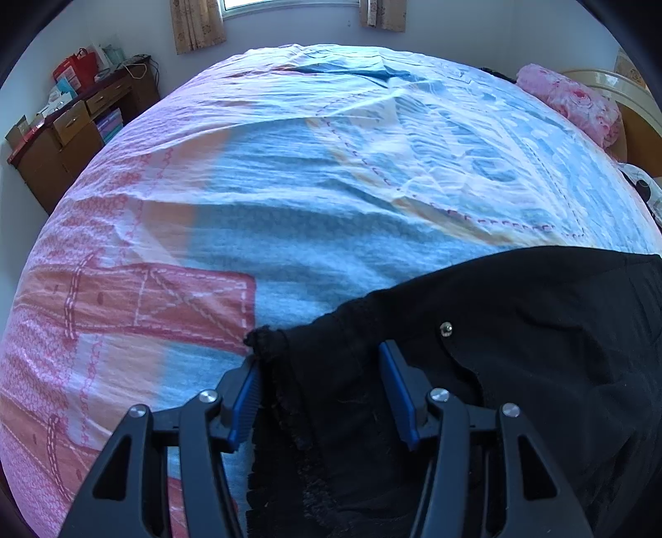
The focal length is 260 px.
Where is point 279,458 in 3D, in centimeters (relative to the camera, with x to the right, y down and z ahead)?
(-1.7, 6.6, 7.8)

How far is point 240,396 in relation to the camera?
7.3 cm

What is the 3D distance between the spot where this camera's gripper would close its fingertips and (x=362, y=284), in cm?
3.9

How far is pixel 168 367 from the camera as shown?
0.331ft

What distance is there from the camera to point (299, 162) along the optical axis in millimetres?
174

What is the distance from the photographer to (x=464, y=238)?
5.78 inches

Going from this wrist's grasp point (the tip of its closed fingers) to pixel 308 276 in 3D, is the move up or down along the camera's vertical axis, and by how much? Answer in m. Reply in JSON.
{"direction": "up", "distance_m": 0.038}

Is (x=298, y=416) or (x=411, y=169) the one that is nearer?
(x=298, y=416)

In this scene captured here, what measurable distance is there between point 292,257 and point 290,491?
11.2 cm

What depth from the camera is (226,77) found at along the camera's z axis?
0.331 metres

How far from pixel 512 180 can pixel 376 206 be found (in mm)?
165

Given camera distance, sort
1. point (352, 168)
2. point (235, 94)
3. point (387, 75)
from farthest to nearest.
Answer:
point (387, 75) → point (235, 94) → point (352, 168)

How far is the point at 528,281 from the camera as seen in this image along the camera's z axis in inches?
4.49

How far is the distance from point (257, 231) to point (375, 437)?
0.121 m

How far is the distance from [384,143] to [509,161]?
0.157 metres

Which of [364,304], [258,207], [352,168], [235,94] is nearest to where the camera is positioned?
[364,304]

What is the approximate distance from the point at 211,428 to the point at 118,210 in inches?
6.85

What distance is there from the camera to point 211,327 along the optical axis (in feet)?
0.373

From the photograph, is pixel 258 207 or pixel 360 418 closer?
pixel 360 418

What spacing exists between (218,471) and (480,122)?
42.6 cm

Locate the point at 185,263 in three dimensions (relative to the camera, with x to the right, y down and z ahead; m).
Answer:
(-0.078, -0.011, 0.128)

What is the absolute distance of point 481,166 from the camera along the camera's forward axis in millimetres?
192

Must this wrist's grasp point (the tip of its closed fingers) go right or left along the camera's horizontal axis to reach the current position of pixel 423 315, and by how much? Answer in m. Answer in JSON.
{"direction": "right", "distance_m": 0.044}

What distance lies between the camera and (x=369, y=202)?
15.8 centimetres

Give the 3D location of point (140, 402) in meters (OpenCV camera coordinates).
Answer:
(-0.089, 0.058, 0.089)

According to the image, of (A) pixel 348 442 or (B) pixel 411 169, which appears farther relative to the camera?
(B) pixel 411 169

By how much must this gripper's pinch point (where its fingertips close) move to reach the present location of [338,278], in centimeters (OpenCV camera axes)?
(0.8, -3.7, 0.0)
